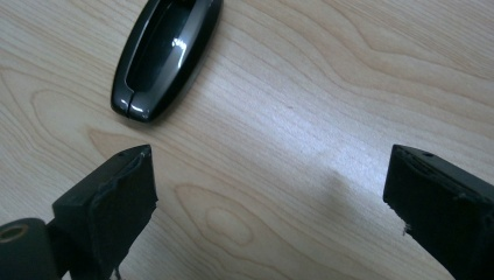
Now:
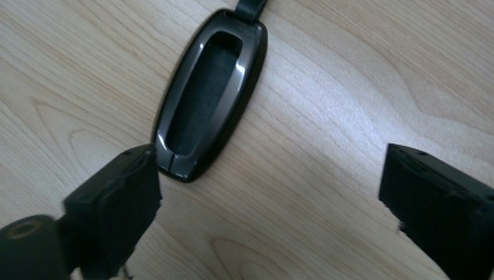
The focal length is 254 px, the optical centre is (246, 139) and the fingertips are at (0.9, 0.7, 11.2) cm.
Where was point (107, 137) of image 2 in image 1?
[71, 94]
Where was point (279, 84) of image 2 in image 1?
[236, 34]
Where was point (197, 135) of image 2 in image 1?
[155, 75]
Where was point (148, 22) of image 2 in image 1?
out of view
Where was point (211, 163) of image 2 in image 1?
[172, 107]
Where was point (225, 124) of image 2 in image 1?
[182, 68]
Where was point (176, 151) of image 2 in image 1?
[136, 89]
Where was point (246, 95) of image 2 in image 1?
[202, 43]
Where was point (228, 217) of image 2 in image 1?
[192, 162]
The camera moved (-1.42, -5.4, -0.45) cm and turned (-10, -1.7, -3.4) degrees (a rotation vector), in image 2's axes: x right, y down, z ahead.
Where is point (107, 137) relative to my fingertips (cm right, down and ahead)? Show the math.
In image 1: (71, 94)
Lens distortion: small
Corrected for the turn = (71, 94) rotated by (10, 1.7, 3.4) degrees = (78, 37)
Parallax in y = 37 - 137 = -100 px
Pixels from centre = 37 - 139 = -102 px
Depth = (focal length * move down - pixels from centre * move ahead) / parallax = (254 * (-5.4) - (-102) * (-0.45)) / (-100) = (-1371.6 - 45.9) / (-100) = -1417.5 / (-100) = 14.2 cm
Right of the camera = (x - centre x) * depth / focal length = (107 - 246) * 14.2 / 254 = -7.8 cm
Down from the camera = (y - centre y) * depth / focal length = (137 - 139) * 14.2 / 254 = -0.1 cm
Offset = (right, down, depth) - fingertips = (-7.8, -0.1, 14.2) - (0.9, 0.7, 11.2) = (-8.7, -0.8, 3.0) cm
Between the fingers? no
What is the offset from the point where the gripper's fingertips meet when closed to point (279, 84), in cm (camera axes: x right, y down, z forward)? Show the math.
In image 1: (236, 34)
Lens distortion: small
Corrected for the turn = (236, 34) rotated by (10, 1.7, 3.4) degrees = (251, -23)
Parallax in y = -23 - 84 = -107 px
Pixels from centre = -23 - 139 = -162 px
Depth = (focal length * move down - pixels from centre * move ahead) / parallax = (254 * (-5.4) - (-162) * (-0.45)) / (-107) = (-1371.6 - 72.9) / (-107) = -1444.5 / (-107) = 13.5 cm
Right of the camera = (x - centre x) * depth / focal length = (279 - 246) * 13.5 / 254 = 1.8 cm
Down from the camera = (y - centre y) * depth / focal length = (84 - 139) * 13.5 / 254 = -2.9 cm
Offset = (right, down, depth) - fingertips = (1.8, -2.9, 13.5) - (0.9, 0.7, 11.2) = (0.9, -3.6, 2.3) cm
Between the fingers? no
